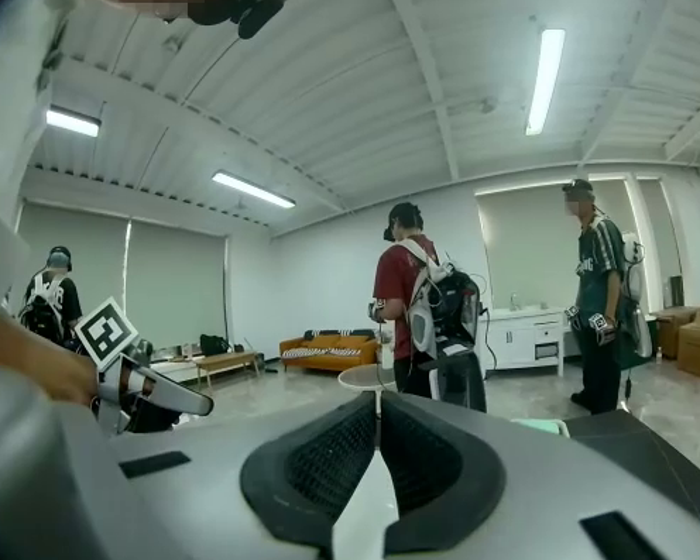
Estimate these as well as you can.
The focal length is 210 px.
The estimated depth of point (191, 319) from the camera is 326 cm.
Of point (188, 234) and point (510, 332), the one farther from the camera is point (188, 234).
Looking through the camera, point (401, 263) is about 91 cm away.
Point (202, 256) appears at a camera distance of 353 cm.
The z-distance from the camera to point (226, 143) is 188 cm.
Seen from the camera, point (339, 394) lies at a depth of 244 cm.
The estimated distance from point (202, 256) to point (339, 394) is 330 cm.
